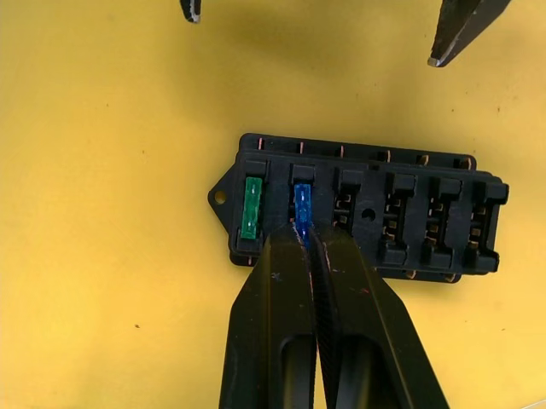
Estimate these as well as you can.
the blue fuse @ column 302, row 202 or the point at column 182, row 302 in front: The blue fuse @ column 302, row 202.
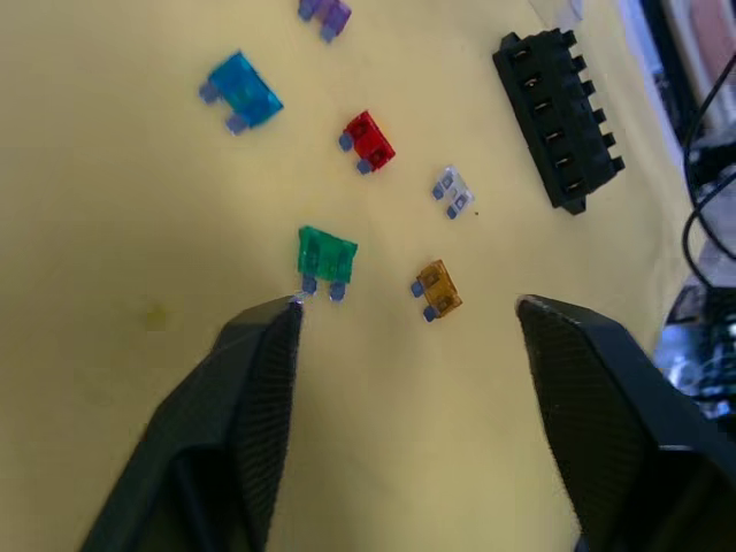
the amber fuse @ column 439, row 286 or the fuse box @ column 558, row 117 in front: The amber fuse.
